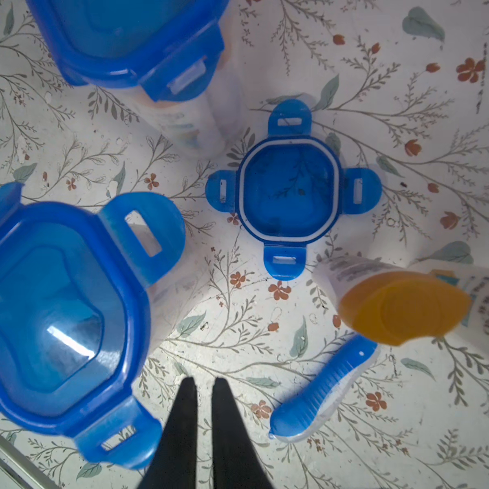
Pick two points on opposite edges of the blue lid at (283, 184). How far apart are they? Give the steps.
Physical size ≈ 8.5 cm
Opposite edges: (249, 150), (328, 229)
Size in the image = √((328 - 249)² + (229 - 150)²) = 112 px
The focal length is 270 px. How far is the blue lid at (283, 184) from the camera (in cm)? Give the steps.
Distance from the camera = focal length · physical size / size in the image = 270 · 8.5 / 112 = 20.5 cm
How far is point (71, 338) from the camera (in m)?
0.105
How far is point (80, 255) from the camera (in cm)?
10.4
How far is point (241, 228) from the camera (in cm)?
23.6
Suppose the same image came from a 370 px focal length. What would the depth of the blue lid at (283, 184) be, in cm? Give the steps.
Distance from the camera = focal length · physical size / size in the image = 370 · 8.5 / 112 = 28.1 cm
